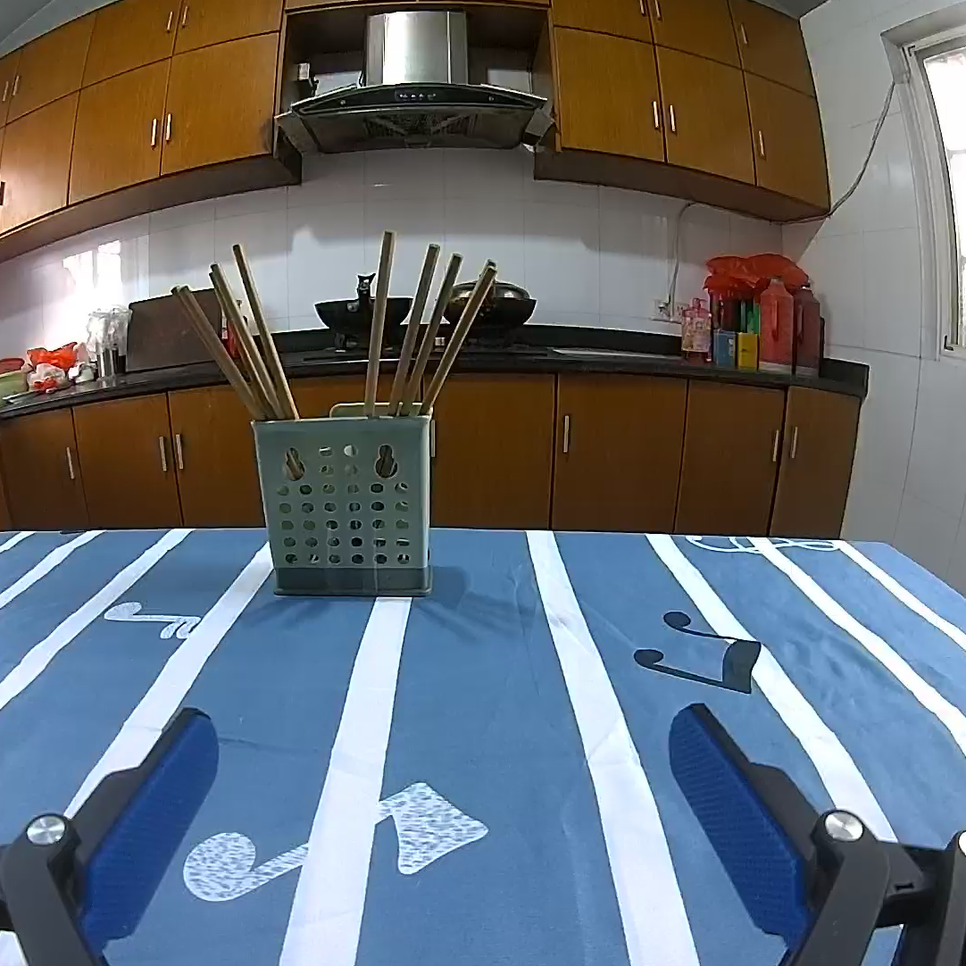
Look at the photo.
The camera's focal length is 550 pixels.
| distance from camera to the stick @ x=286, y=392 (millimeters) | 364 |
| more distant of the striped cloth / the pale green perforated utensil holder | pale green perforated utensil holder |
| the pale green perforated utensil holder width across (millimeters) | 128 |
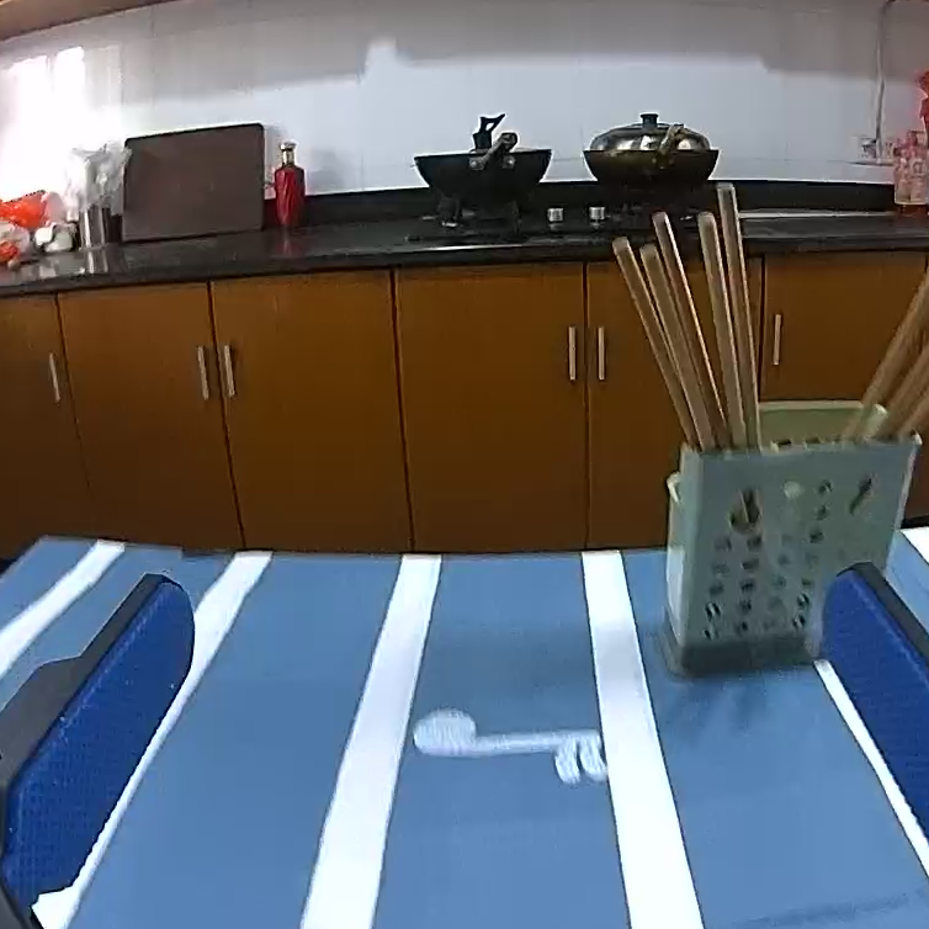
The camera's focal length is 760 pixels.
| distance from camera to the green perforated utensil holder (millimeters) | 376 |
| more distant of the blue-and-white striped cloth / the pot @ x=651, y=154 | pot |
